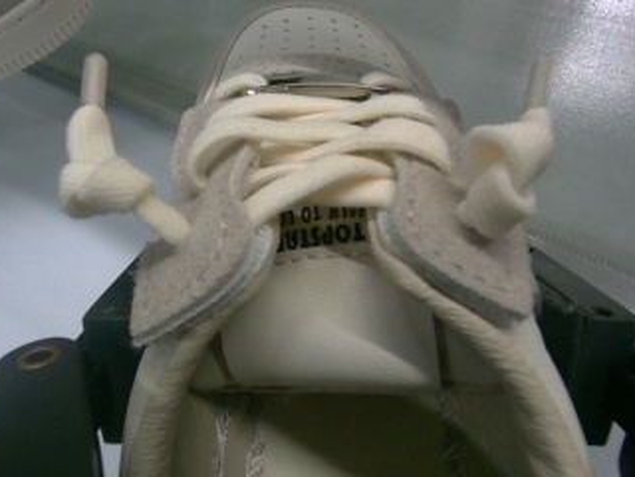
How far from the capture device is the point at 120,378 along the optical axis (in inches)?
2.76

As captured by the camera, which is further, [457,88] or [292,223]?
[457,88]

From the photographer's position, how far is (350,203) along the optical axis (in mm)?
67

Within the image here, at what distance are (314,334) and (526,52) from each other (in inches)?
9.01

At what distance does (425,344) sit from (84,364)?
0.173 ft

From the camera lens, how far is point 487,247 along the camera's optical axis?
63 millimetres

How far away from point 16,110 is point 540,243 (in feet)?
0.906

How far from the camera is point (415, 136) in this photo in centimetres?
6.9

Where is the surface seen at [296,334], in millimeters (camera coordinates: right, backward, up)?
(-3, -67, -15)

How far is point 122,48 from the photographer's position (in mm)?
254

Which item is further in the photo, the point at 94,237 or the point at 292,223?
the point at 94,237

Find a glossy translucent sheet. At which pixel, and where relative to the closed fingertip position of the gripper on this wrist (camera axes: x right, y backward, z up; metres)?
(616, 130), offset (0.132, -0.089, 0.058)

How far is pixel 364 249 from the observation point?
0.224 ft

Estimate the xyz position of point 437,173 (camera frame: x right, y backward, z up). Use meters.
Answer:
(0.019, -0.068, 0.010)

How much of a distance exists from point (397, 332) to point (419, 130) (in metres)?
0.032

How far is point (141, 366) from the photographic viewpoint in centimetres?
6.4

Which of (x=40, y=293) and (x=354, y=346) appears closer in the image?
(x=354, y=346)

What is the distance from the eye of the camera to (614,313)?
0.073 metres
